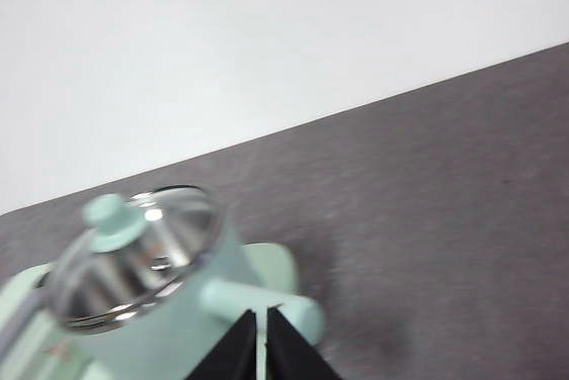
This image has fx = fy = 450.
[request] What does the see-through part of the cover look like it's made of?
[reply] Glass, with a metal rim
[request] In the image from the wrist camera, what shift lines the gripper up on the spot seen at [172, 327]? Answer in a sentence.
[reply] Getting the TCP in line with the spot seen at [172, 327] takes 0.060 m to the left and 0.113 m down.
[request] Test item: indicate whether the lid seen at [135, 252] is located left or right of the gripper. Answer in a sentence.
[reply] The lid seen at [135, 252] lies to the gripper's left.
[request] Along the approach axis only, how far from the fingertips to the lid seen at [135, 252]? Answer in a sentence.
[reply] The axial distance from the jaws to the lid seen at [135, 252] is 0.216 m.
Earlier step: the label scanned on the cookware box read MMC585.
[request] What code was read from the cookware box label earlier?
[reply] MMC585
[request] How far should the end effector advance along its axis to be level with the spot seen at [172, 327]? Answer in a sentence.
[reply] For the fingertips to be even with the spot seen at [172, 327], the arm must advance 0.158 m.
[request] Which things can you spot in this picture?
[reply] A pale green pot with a lid, a pale green item beneath it, a dark grey surface, black gripper tips
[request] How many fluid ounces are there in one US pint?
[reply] 16 fluid ounces
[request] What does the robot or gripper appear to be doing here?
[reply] It seems to be moving near a lidded pot, perhaps to handle it.
